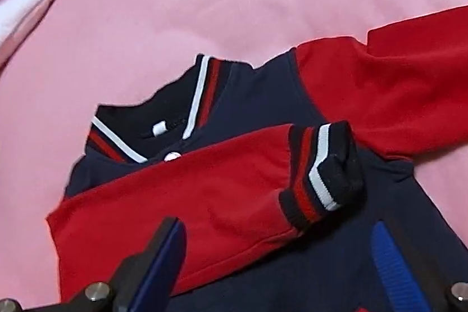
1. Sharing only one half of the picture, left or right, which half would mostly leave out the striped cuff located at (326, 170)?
Left
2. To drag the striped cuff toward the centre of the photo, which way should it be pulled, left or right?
Left
